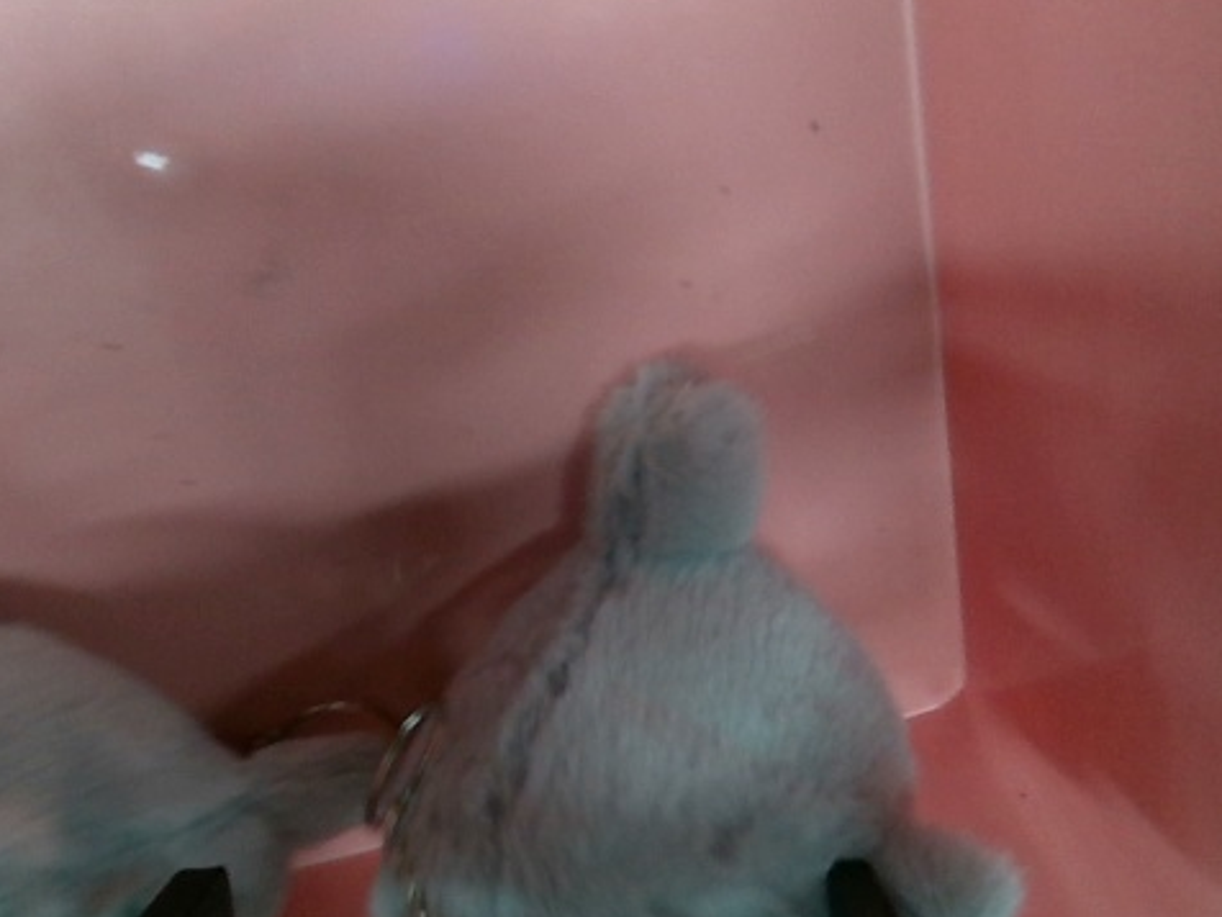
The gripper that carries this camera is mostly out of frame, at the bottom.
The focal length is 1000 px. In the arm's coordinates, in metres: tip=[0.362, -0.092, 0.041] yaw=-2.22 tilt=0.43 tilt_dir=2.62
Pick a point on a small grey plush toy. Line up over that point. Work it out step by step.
Small grey plush toy: at (627, 800)
Where the gripper would land: (522, 691)
Error right in the image ≈ 0.016 m
Error up in the image ≈ 0.026 m, ignoring height (the point only appears below the landing spot because of the viewpoint)
Image right, in the arm's axes = (cos(yaw), sin(yaw)) = (cos(-2.22), sin(-2.22)) = (-0.605, -0.797)
Image up, in the arm's axes = (-sin(yaw), cos(yaw)) = (0.797, -0.605)
Move = error right · image right + error up · image up = 0.016 · (-0.605, -0.797) + 0.026 · (0.797, -0.605) = (0.011, -0.028) m
New position = tip + move = (0.362, -0.092) + (0.011, -0.028) = (0.373, -0.120) m
Distance to move = √(0.011² + (-0.028)²) = 0.030 m
Lined up before the move (within 0.02 m)? 0.030 ≥ 0.02, so no
